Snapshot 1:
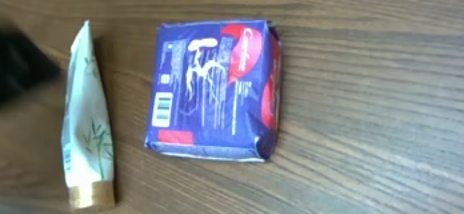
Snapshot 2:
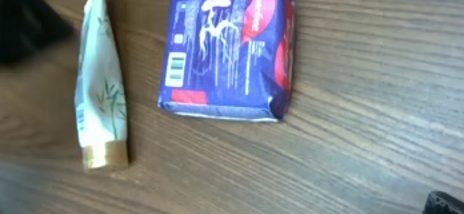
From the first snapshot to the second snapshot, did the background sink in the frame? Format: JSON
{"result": "no"}
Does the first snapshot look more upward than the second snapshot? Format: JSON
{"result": "yes"}
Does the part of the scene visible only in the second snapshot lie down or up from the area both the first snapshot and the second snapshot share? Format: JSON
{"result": "down"}
